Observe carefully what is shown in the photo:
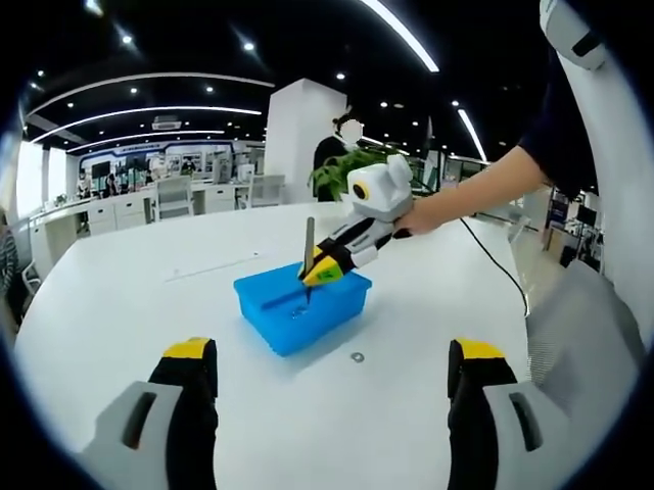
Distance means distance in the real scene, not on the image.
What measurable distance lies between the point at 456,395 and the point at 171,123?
6.469 m

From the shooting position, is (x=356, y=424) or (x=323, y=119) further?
(x=323, y=119)

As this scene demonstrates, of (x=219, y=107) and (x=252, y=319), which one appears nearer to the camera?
(x=252, y=319)

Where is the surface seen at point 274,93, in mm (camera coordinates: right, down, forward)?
(-1080, -2897, 3256)

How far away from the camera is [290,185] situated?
3264 mm

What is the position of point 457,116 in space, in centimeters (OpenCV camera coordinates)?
(269.5, -275.5, 342.2)

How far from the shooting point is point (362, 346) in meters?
0.252

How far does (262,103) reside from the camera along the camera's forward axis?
3.928 metres

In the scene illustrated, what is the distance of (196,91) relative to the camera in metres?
2.856

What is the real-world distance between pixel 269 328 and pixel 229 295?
6.18 inches

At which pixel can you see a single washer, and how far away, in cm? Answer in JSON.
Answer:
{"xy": [357, 356], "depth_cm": 23.5}

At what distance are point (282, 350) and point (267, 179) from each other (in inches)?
102.28

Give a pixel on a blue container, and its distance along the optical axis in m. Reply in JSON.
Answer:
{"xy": [332, 311], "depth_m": 0.265}

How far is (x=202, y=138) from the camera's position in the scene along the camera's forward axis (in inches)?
185.42

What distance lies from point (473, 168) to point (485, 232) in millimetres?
4768

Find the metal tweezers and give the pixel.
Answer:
(309, 239)

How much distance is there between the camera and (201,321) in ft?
0.843

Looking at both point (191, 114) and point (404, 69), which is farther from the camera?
point (191, 114)

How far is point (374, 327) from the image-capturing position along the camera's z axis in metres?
0.293

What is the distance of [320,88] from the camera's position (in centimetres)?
297.9
